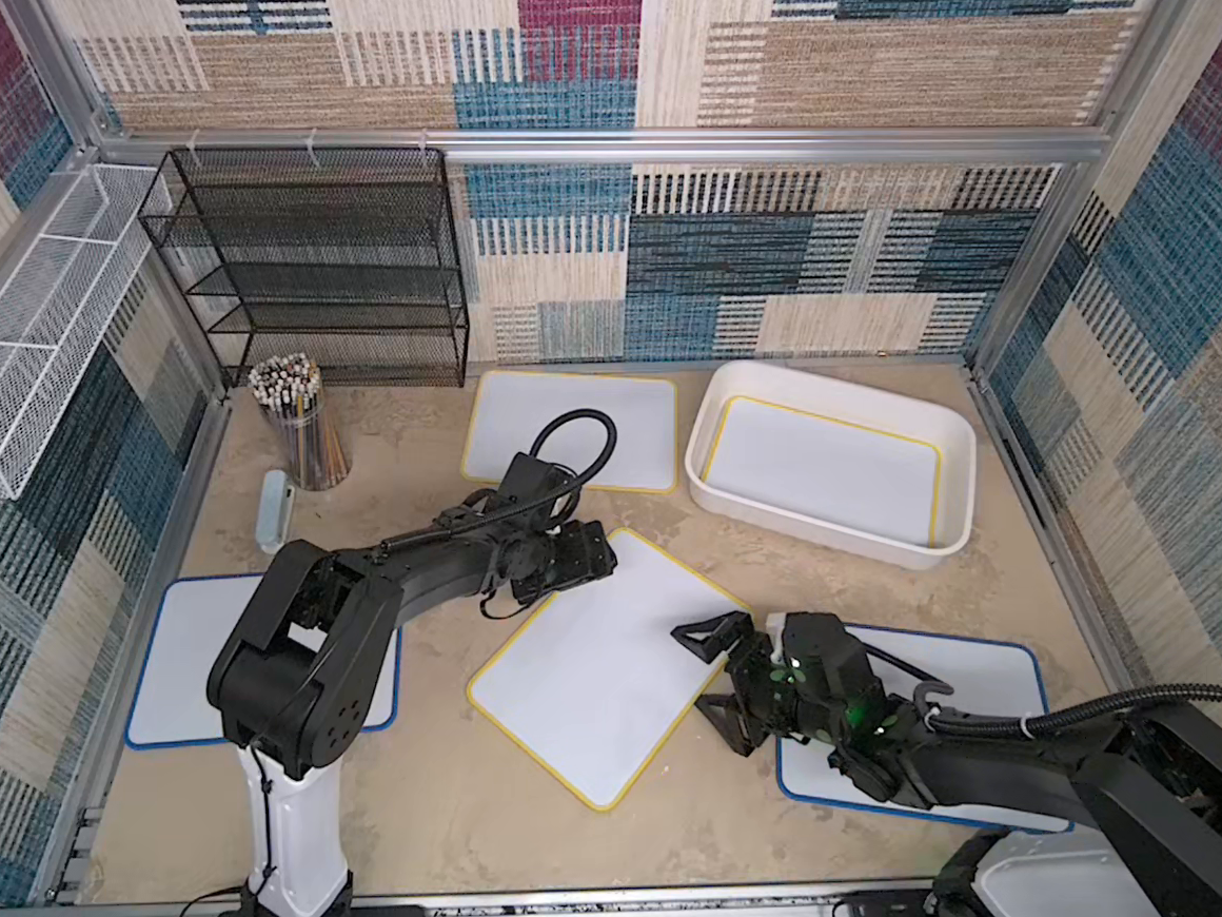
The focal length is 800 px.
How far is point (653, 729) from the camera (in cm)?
88.1
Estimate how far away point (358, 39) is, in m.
0.878
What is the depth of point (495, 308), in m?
1.188
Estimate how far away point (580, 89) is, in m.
0.932
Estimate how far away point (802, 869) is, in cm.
79.8
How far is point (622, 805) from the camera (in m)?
0.832
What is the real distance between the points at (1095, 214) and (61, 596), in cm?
131.6
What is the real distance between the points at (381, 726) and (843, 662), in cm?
50.7
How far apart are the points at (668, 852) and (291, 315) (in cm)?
87.6
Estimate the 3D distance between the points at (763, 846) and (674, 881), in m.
0.097
